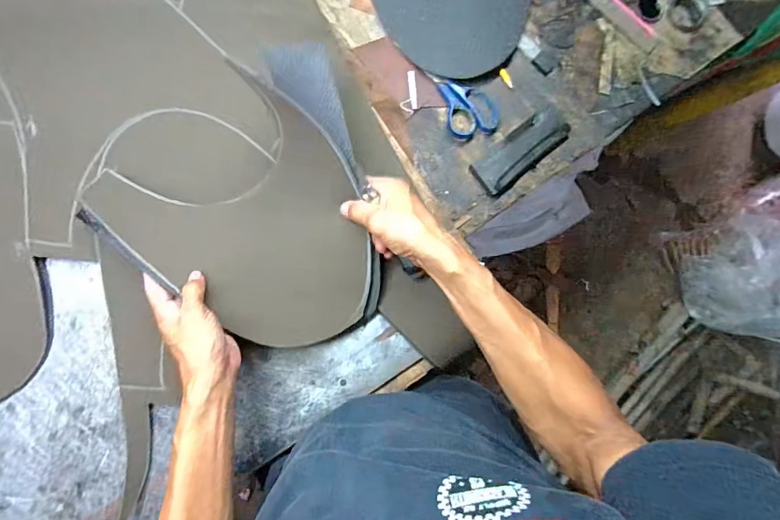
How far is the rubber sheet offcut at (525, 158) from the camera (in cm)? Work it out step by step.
Edges: (480, 185), (562, 117)
True size ≈ 14.6 cm
Size in the image = √((562 − 480)² + (185 − 117)²) = 107 px
Focal length ≈ 400 px
Distance from the camera = focal length × true size / size in the image = 400 × 14.6 / 107 = 54.6 cm
